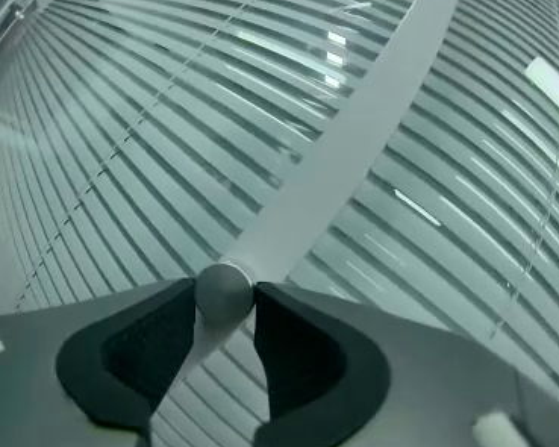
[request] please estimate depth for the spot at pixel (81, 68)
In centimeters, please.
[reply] 19.6 centimeters from the camera.
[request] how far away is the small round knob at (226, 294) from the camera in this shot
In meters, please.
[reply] About 0.111 meters.
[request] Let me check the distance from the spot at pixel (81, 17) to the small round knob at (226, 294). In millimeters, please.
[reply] My estimate is 541 millimeters.
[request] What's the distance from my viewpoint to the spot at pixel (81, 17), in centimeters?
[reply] Somewhere near 21.3 centimeters.
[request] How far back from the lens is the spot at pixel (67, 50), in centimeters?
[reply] About 20.7 centimeters from the camera.
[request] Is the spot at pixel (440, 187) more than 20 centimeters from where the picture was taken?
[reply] No
